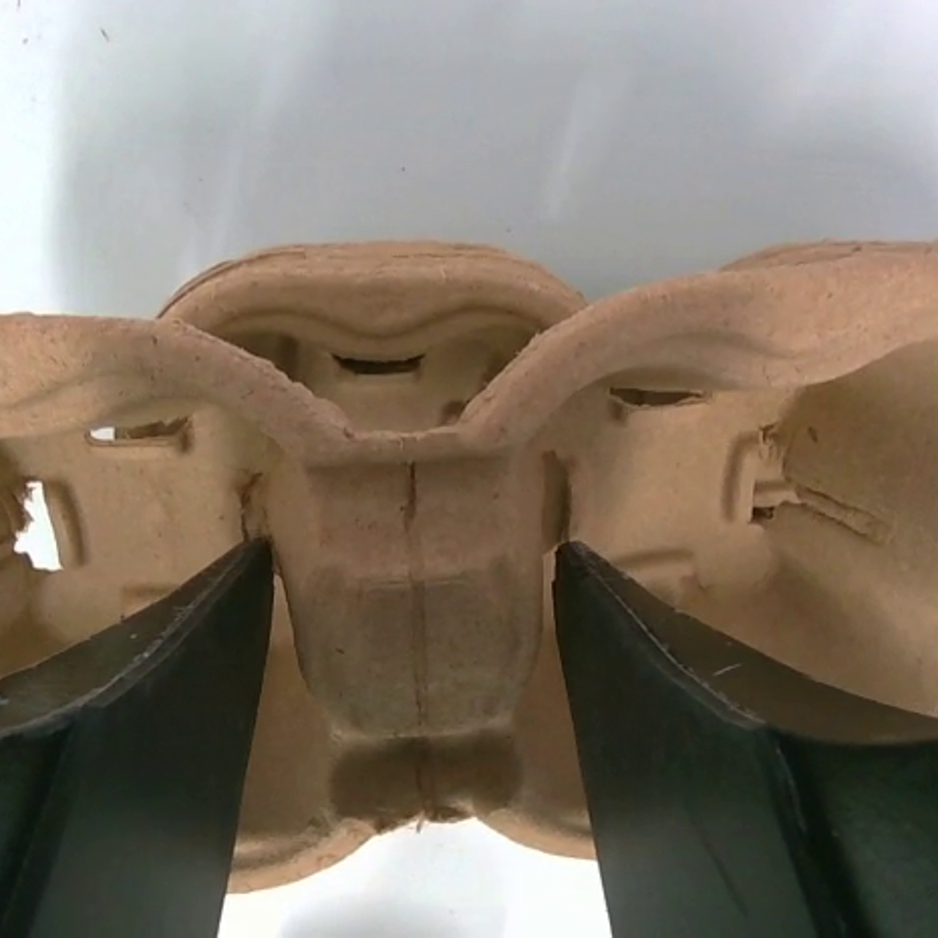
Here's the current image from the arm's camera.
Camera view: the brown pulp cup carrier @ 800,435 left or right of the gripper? right
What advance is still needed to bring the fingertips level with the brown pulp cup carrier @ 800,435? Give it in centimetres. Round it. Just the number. 2
